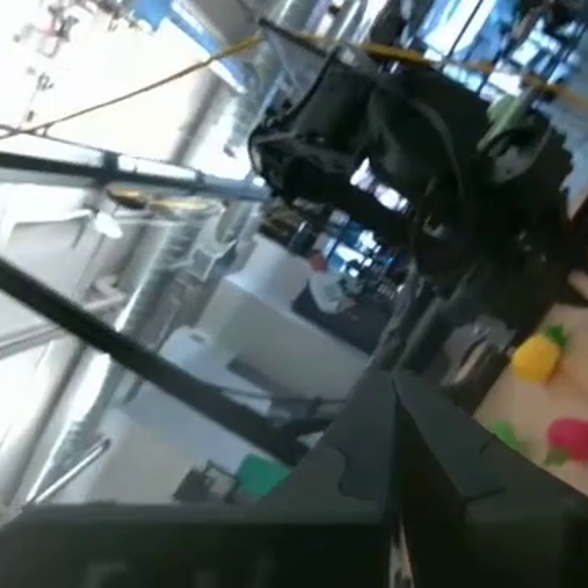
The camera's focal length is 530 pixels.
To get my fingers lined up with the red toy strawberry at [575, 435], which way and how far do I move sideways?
Approximately 18.6 centimetres right.
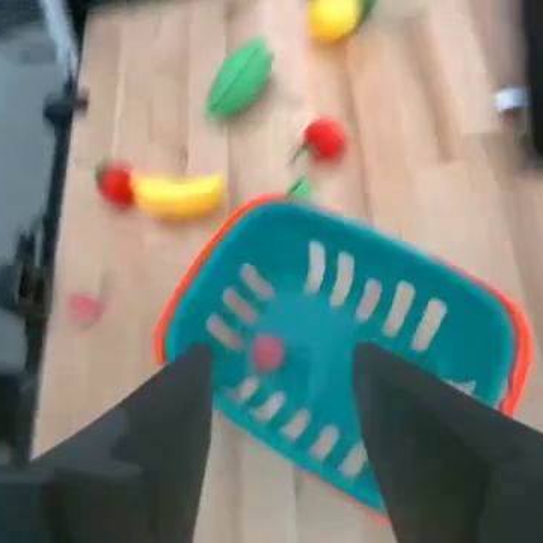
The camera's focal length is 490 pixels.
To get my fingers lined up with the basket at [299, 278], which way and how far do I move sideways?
Approximately 3.8 centimetres right.
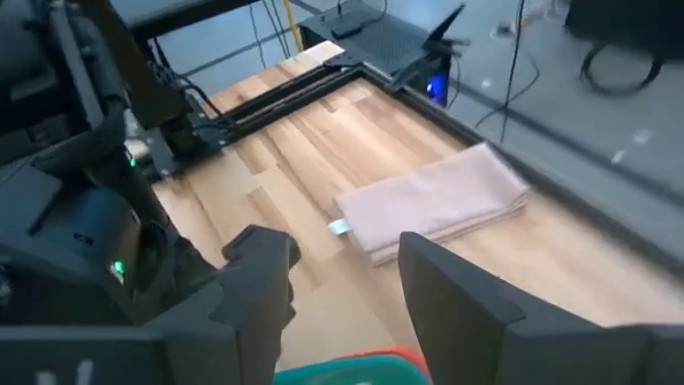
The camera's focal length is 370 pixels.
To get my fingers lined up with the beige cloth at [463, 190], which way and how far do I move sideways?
Approximately 19.2 centimetres right.
